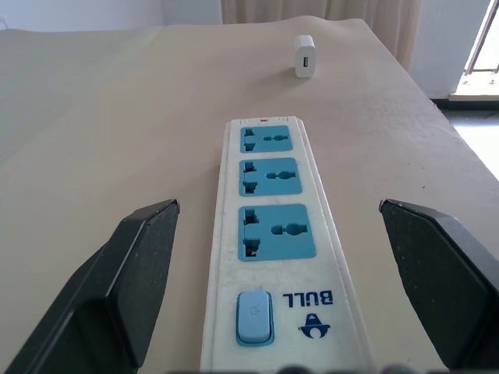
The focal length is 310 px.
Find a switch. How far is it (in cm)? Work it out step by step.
Location: (253, 303)
Edges: (254, 291), (254, 344)
Size in the image = 344 - 291 = 53 px
True size ~ 1.8 cm
Depth = focal length * true size / size in the image = 310 * 1.8 / 53 = 10.5 cm
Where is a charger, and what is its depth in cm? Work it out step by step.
Location: (306, 56)
Edges: (305, 35), (305, 76)
Size in the image = 76 - 35 = 41 px
True size ~ 5.0 cm
Depth = focal length * true size / size in the image = 310 * 5.0 / 41 = 37.8 cm
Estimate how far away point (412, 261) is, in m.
0.085
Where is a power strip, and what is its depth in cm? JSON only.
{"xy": [283, 308], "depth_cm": 11.2}
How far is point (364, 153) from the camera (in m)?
0.240
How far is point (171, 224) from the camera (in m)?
0.097
